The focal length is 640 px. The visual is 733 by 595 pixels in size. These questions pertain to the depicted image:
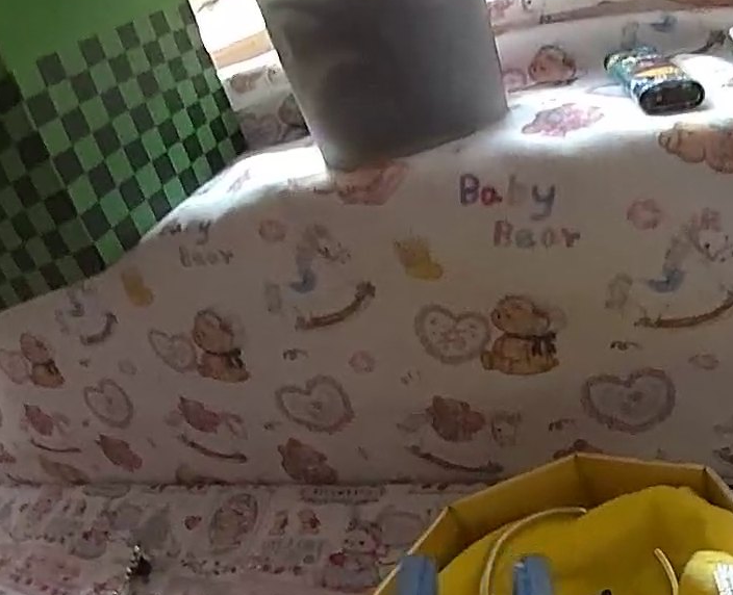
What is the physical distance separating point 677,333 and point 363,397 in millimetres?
129

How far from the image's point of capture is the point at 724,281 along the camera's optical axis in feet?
0.586

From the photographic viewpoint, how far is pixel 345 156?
9.24 inches

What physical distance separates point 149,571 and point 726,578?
0.270 meters

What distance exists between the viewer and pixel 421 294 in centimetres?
23.3

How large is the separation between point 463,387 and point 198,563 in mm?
158

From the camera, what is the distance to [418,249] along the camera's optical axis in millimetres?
218

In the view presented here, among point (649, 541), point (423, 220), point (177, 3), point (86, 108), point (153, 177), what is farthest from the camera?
point (177, 3)

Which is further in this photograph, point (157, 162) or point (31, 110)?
point (157, 162)

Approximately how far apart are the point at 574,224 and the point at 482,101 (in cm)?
6.4

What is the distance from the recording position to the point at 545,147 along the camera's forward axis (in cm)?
19.0

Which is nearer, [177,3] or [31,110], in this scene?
[31,110]

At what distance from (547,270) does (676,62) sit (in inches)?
4.02

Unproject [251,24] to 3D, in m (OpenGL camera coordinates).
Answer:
(-0.074, 0.167, -0.361)

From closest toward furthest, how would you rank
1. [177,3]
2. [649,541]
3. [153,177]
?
1. [649,541]
2. [153,177]
3. [177,3]

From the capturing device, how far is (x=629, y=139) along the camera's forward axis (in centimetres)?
17.7

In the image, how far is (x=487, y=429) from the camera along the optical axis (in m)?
0.254

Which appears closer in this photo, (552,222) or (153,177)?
(552,222)

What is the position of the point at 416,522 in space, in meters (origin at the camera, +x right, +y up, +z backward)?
(0.020, -0.095, -0.259)

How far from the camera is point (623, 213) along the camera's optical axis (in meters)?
0.181

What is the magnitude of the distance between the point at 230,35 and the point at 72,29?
0.453 feet

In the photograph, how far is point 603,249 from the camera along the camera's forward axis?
0.189 m

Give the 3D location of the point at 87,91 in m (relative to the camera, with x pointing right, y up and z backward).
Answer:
(-0.119, 0.090, -0.242)
